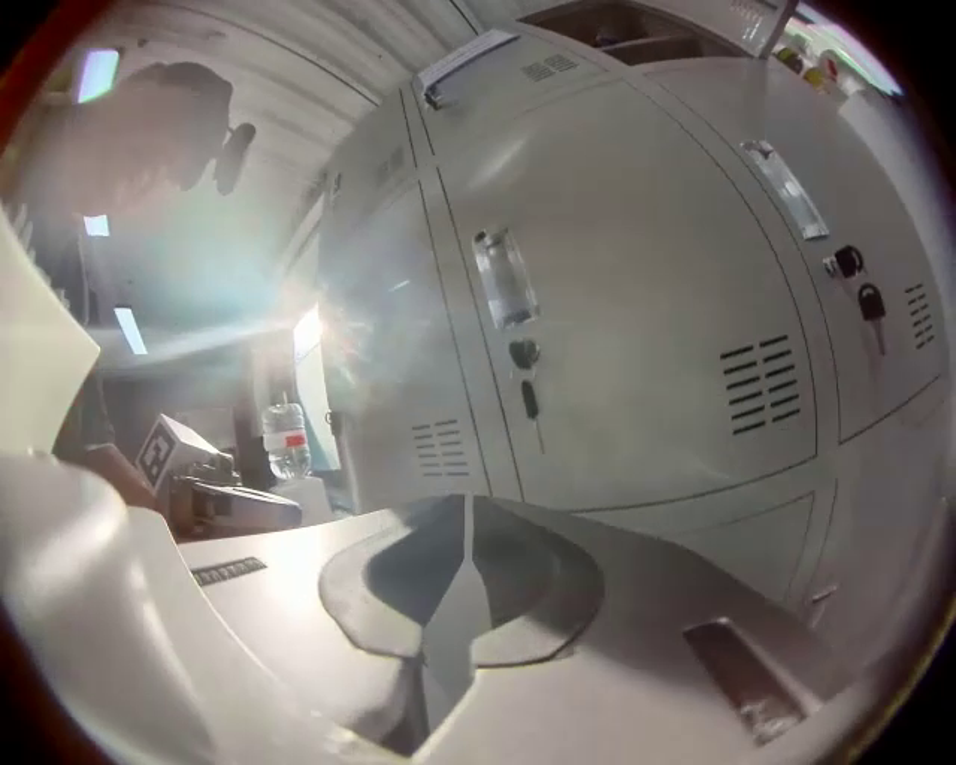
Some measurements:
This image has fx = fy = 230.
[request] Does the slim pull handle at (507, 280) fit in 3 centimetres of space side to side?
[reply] no
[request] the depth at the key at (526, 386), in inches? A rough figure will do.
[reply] 7
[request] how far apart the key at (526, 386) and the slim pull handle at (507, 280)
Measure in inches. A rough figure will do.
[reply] 4
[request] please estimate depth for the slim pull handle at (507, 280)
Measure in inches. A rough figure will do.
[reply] 7
